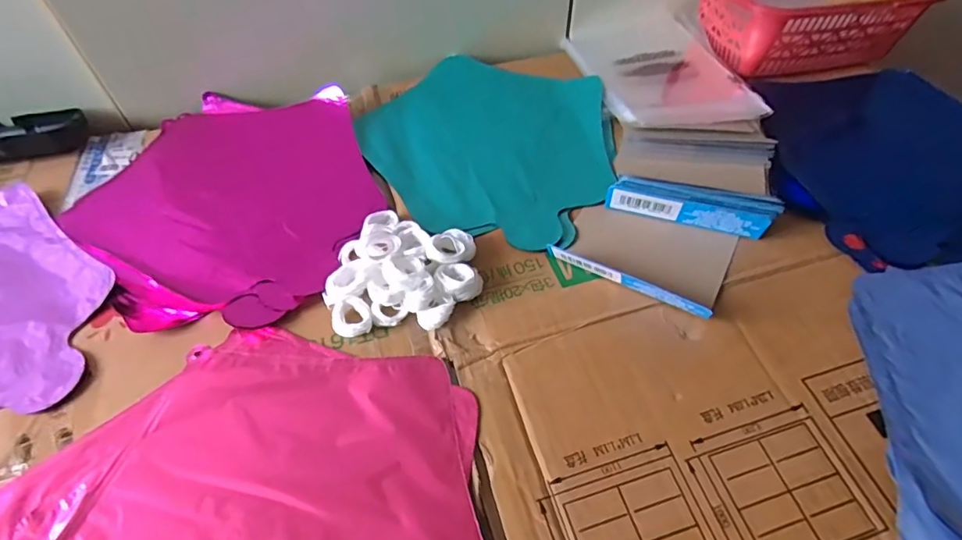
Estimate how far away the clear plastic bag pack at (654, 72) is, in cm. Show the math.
Endpoints: (562, 42), (771, 112)
Actual size ≈ 22.0 cm
Size in the image = √((771 − 562)² + (112 − 42)²) = 220 px
Focal length ≈ 530 px
Distance from the camera = focal length × actual size / size in the image = 530 × 22.0 / 220 = 53.0 cm
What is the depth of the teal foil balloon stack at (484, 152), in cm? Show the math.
Endpoints: (361, 152), (616, 152)
Actual size ≈ 22.6 cm
Size in the image = 616 − 361 = 255 px
Distance from the camera = focal length × actual size / size in the image = 530 × 22.6 / 255 = 47.0 cm
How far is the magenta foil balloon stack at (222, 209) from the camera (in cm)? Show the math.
Endpoints: (111, 303), (356, 137)
Actual size ≈ 24.4 cm
Size in the image = √((356 − 111)² + (303 − 137)²) = 296 px
Distance from the camera = focal length × actual size / size in the image = 530 × 24.4 / 296 = 43.7 cm
